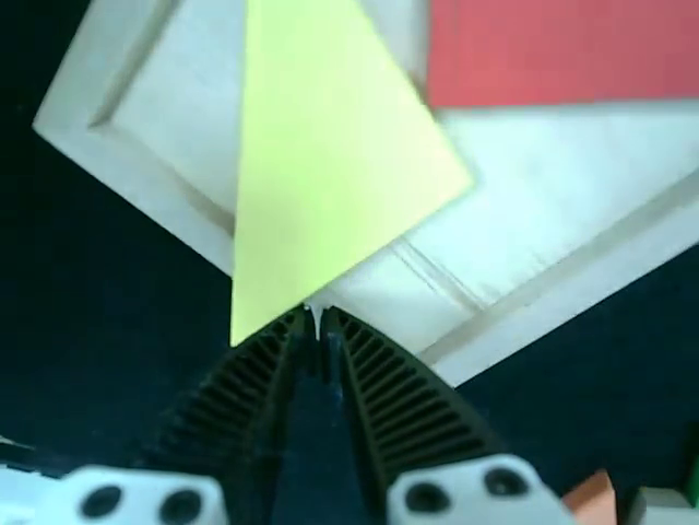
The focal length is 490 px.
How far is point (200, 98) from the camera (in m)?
0.108
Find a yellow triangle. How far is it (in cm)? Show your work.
Pixel: (347, 161)
Endpoints: (240, 170), (471, 179)
Apparent size = sqrt((471 - 240)^2 + (179 - 170)^2) = 231 px
Real size ≈ 5.3 cm
Depth = focal length * real size / apparent size = 490 * 5.3 / 231 = 11.2 cm
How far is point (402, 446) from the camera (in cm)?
8.5
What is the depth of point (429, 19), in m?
0.094
